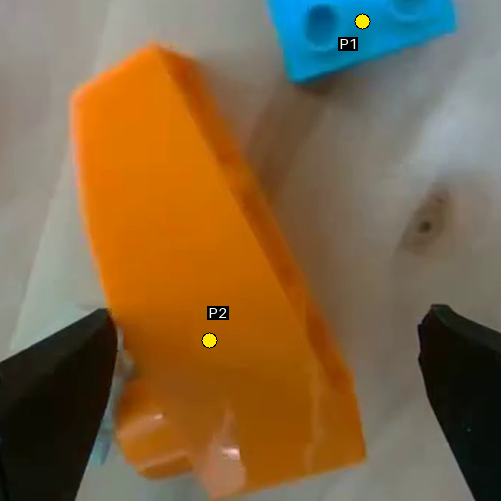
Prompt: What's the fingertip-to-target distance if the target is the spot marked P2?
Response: 0.019 m

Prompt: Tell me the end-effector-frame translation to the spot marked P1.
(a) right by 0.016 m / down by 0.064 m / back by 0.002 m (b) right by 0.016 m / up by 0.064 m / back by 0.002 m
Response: (b) right by 0.016 m / up by 0.064 m / back by 0.002 m

